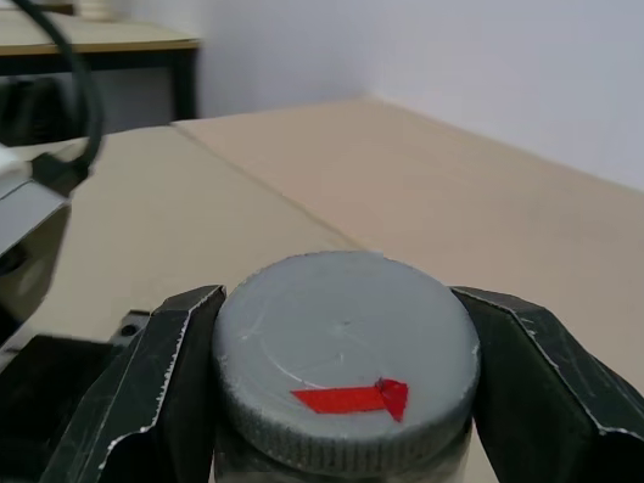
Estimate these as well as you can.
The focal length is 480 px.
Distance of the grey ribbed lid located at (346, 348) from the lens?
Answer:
around 7.8 centimeters
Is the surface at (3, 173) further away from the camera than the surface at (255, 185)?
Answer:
no
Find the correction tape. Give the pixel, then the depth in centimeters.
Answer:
I can't spot any correction tape.
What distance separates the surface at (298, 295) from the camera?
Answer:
around 8.9 centimeters
